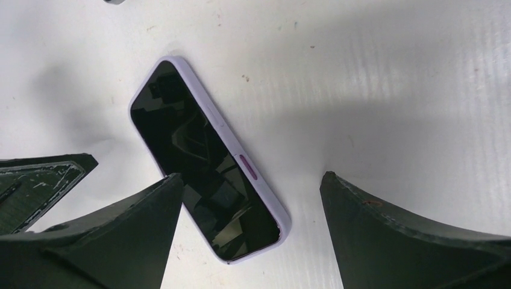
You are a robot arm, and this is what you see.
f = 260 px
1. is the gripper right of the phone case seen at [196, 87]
Yes.
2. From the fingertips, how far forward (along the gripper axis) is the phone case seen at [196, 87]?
The phone case seen at [196, 87] is 6.3 cm ahead.
